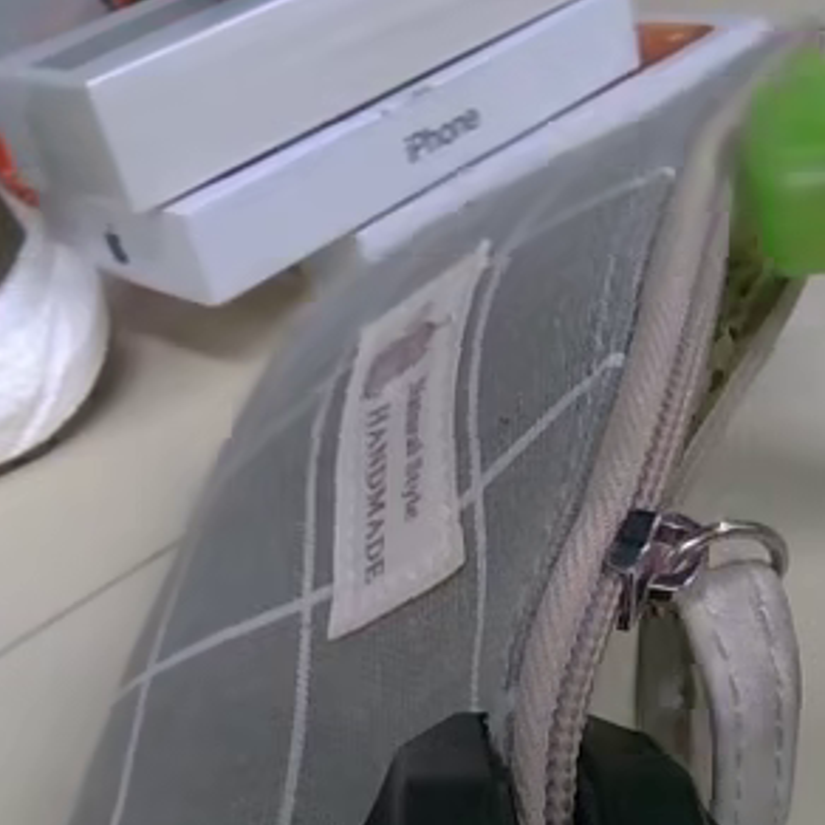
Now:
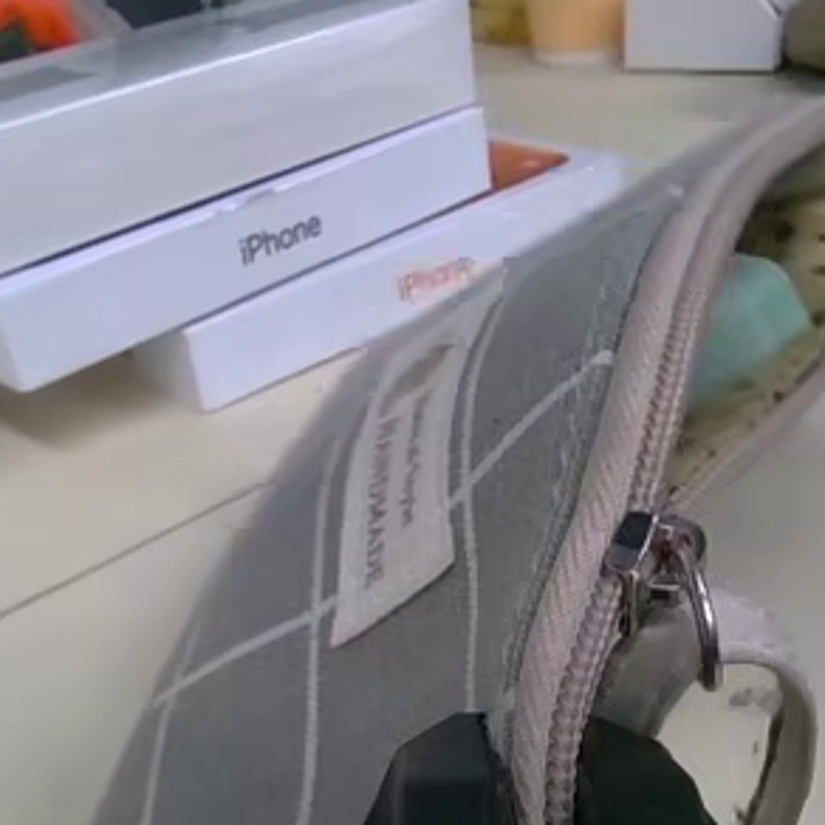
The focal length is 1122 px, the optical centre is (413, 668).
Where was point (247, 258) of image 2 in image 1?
[412, 156]
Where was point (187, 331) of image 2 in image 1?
[360, 234]
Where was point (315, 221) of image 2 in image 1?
[472, 114]
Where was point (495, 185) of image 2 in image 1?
[643, 61]
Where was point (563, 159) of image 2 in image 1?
[708, 29]
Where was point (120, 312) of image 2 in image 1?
[299, 220]
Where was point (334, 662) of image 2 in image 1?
moved
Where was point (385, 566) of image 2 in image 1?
moved
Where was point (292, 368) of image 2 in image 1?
hidden
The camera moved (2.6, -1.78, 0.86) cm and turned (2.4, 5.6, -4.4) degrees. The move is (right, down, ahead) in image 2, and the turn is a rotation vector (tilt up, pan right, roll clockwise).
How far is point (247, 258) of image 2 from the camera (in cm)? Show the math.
In image 1: (412, 156)
Lens distortion: small
Corrected for the turn = (412, 156) rotated by (-2.4, -5.6, 4.4) degrees = (340, 207)
Shift in x = 340 - 247 = 93 px
Pixels from centre = 340 - 413 = -73 px
Depth = (focal length · move right - pixels from centre · move ahead) / shift = (1122 · 2.6 - (-73) · 0.86) / 93 = (2917.2 - (-62.78)) / 93 = 2979.98 / 93 = 32.0 cm
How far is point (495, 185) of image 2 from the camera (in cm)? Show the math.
In image 1: (643, 61)
Lens distortion: too large to triangulate
Depth by eye ≈ 36.9 cm
